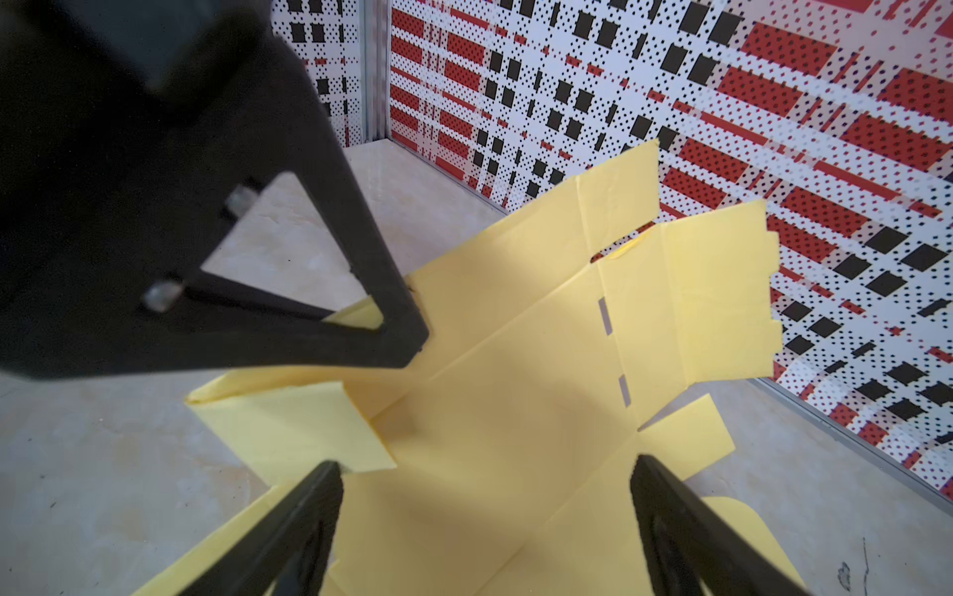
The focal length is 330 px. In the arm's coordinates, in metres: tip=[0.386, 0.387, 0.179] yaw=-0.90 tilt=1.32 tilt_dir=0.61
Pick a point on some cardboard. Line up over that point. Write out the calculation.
Cardboard: pixel (508, 369)
Going straight down, the gripper lands at: (420, 595)
Gap right in the picture ≈ 0.015 m
Gap up in the picture ≈ 0.046 m
Picture right, in the arm's axes = (cos(yaw), sin(yaw)) = (cos(-0.90), sin(-0.90)) = (0.622, -0.783)
Picture up, in the arm's axes = (-sin(yaw), cos(yaw)) = (0.783, 0.622)
Move = gap right * picture right + gap up * picture up = 0.015 * (0.622, -0.783) + 0.046 * (0.783, 0.622) = (0.045, 0.017) m
Target = tip + move = (0.386, 0.387) + (0.045, 0.017) = (0.431, 0.404) m
Length of the move = sqrt(0.045^2 + 0.017^2) = 0.048 m
Lined up before moving (within 0.02 m)? 0.048 >= 0.02, so no
